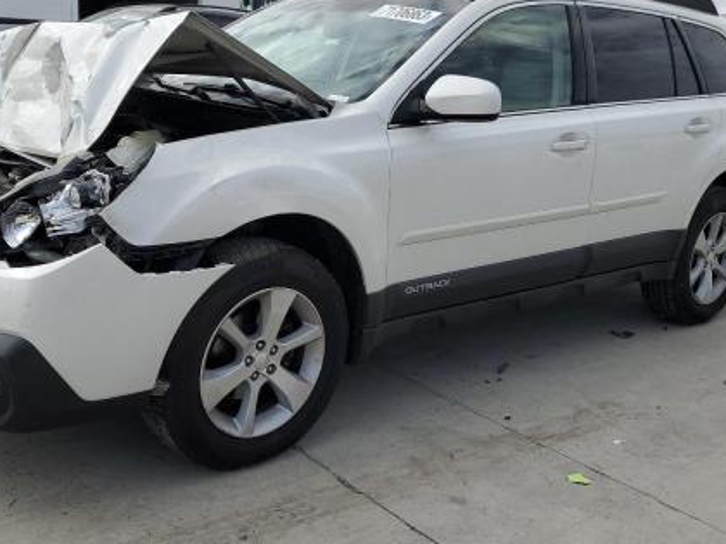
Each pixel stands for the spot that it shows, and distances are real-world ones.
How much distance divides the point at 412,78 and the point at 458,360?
153cm

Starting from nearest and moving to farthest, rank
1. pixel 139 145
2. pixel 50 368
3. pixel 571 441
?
pixel 50 368
pixel 139 145
pixel 571 441

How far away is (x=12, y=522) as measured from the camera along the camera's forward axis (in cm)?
293

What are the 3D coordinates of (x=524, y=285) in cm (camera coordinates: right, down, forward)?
(72, 6, 427)

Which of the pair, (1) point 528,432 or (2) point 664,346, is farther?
(2) point 664,346

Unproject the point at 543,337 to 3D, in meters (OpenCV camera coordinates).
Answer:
(0.95, 0.34, 5.06)

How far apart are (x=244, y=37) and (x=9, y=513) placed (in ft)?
8.26

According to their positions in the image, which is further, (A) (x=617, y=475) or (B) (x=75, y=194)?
(A) (x=617, y=475)

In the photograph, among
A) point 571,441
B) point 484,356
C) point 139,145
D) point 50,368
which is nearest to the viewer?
point 50,368

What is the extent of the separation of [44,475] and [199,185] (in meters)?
1.16

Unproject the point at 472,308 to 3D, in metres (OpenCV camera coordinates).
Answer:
(0.47, 0.15, 4.06)

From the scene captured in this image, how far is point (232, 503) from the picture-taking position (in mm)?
3119

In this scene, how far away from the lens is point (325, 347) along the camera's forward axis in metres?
3.44

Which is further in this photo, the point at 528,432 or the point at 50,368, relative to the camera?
the point at 528,432

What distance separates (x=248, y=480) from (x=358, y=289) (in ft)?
2.71

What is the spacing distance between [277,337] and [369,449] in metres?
0.60

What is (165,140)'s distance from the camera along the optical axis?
3.35 meters

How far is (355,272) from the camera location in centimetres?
356

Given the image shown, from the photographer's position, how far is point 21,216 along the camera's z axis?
9.39ft

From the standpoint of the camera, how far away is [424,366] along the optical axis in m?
4.50

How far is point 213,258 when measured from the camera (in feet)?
10.1

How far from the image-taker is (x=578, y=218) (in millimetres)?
4404

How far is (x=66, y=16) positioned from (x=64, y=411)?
59.5 ft
